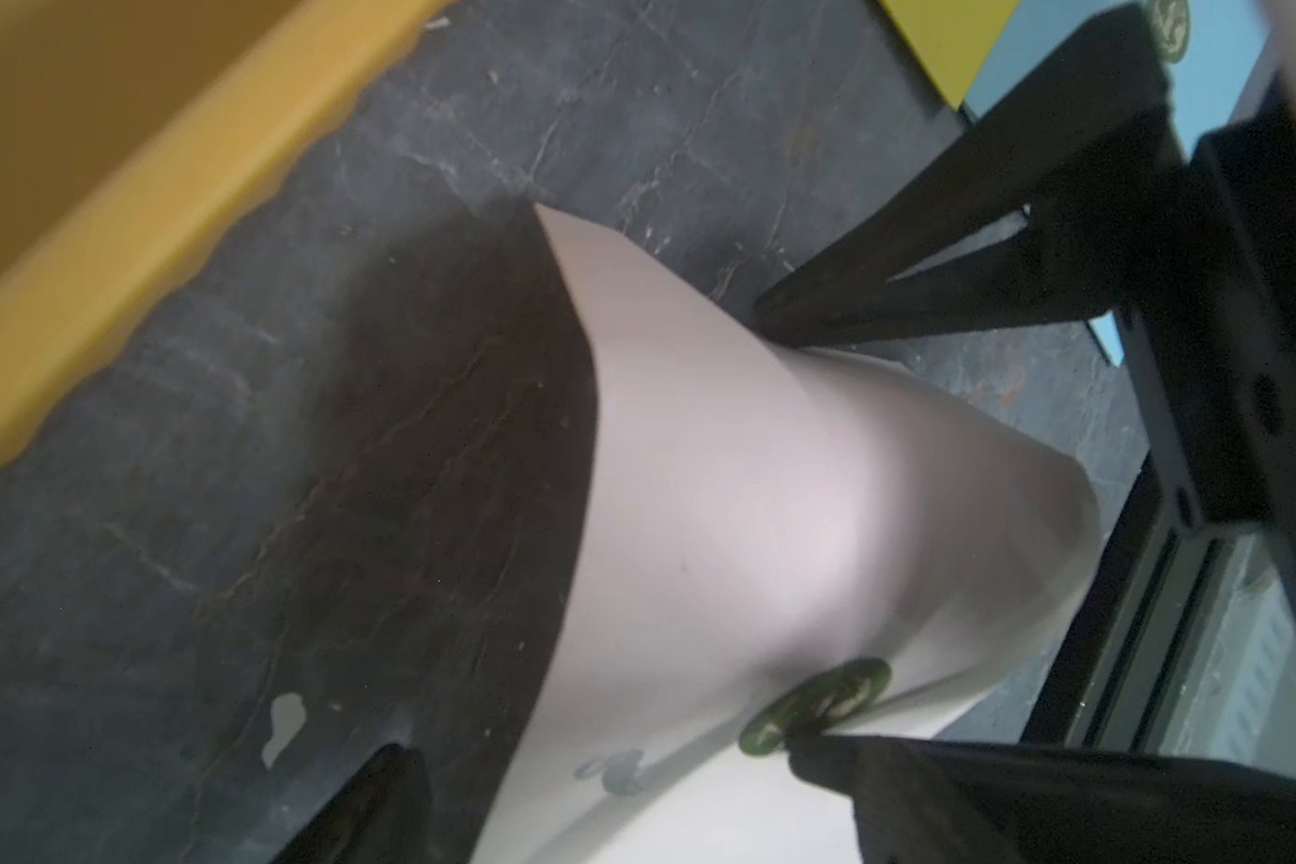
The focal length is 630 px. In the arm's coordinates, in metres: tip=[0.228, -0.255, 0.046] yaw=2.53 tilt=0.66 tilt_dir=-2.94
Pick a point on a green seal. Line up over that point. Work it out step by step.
Green seal: at (1167, 0)
Spot straight below the gripper: (550, 672)
Offset right in the picture ≈ 0.236 m
Offset up in the picture ≈ 0.188 m
Picture right, in the arm's axes = (cos(yaw), sin(yaw)) = (cos(2.53), sin(2.53)) = (-0.819, 0.574)
Picture up, in the arm's axes = (-sin(yaw), cos(yaw)) = (-0.574, -0.819)
Move = offset right × picture right + offset up × picture up = 0.236 × (-0.819, 0.574) + 0.188 × (-0.574, -0.819) = (-0.301, -0.019) m
Target = tip + move = (0.228, -0.255) + (-0.301, -0.019) = (-0.073, -0.274) m
Length of the move = √((-0.301)² + (-0.019)²) = 0.302 m
Lined up already (within 0.02 m)? 0.302 ≥ 0.02, so no
